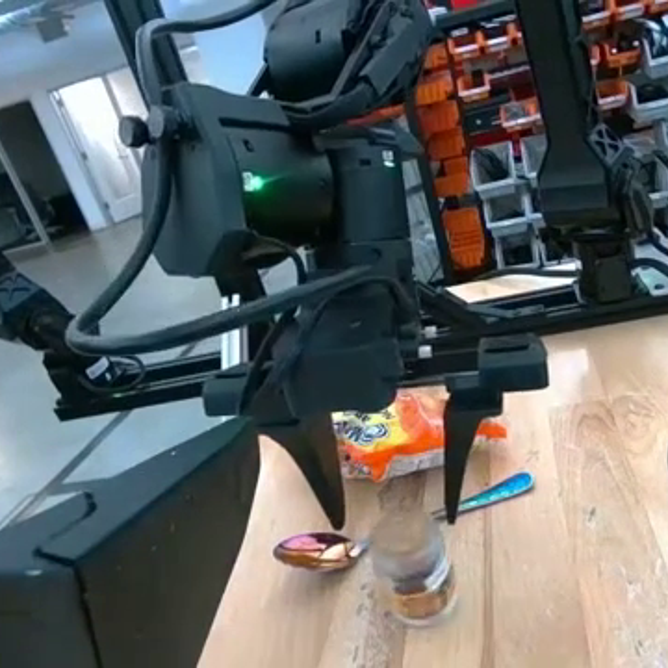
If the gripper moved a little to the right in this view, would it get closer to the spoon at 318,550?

no

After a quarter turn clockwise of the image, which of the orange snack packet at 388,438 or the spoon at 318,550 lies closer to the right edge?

the orange snack packet

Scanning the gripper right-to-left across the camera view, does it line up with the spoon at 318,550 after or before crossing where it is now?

after

